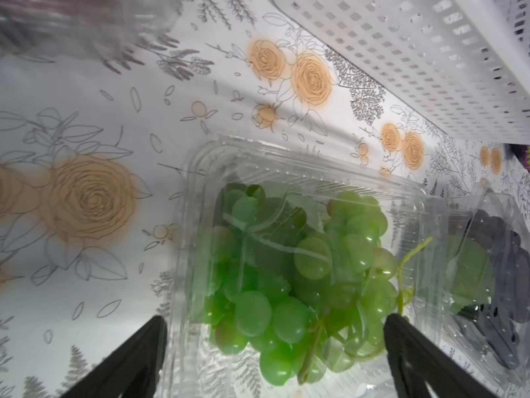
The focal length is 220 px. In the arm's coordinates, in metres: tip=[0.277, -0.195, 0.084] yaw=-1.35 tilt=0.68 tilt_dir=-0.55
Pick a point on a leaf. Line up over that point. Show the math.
Leaf: pixel (27, 230)
Going straight down, the gripper lands at: (225, 276)
Gap right in the image ≈ -0.097 m
Gap up in the image ≈ 0.037 m
Image right, in the arm's axes = (cos(yaw), sin(yaw)) = (cos(-1.35), sin(-1.35)) = (0.219, -0.976)
Image up, in the arm's axes = (-sin(yaw), cos(yaw)) = (0.976, 0.219)
Move = gap right × image right + gap up × image up = -0.097 × (0.219, -0.976) + 0.037 × (0.976, 0.219) = (0.015, 0.103) m
New position = tip + move = (0.277, -0.195) + (0.015, 0.103) = (0.292, -0.092) m
Distance to move = √(0.015² + 0.103²) = 0.104 m
Lined up before moving (within 0.02 m)? 0.104 ≥ 0.02, so no
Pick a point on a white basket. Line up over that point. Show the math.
White basket: pixel (443, 51)
Going straight down, the gripper lands at: (225, 276)
Gap right in the image ≈ 0.118 m
Gap up in the image ≈ 0.137 m
Image right, in the arm's axes = (cos(yaw), sin(yaw)) = (cos(-1.35), sin(-1.35)) = (0.219, -0.976)
Image up, in the arm's axes = (-sin(yaw), cos(yaw)) = (0.976, 0.219)
Move = gap right × image right + gap up × image up = 0.118 × (0.219, -0.976) + 0.137 × (0.976, 0.219) = (0.160, -0.085) m
New position = tip + move = (0.277, -0.195) + (0.160, -0.085) = (0.437, -0.280) m
Distance to move = √(0.160² + (-0.085)²) = 0.181 m
Lined up before moving (within 0.02 m)? 0.181 ≥ 0.02, so no
